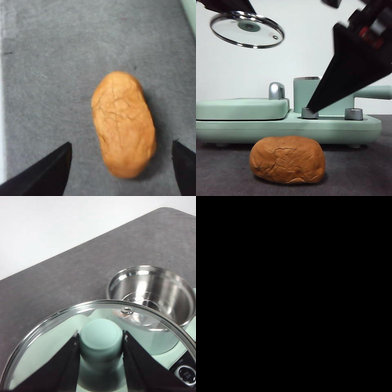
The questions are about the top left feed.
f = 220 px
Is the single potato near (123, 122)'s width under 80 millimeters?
Yes.
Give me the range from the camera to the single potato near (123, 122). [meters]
0.174 meters.
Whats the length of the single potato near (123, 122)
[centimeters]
9.0 centimeters.
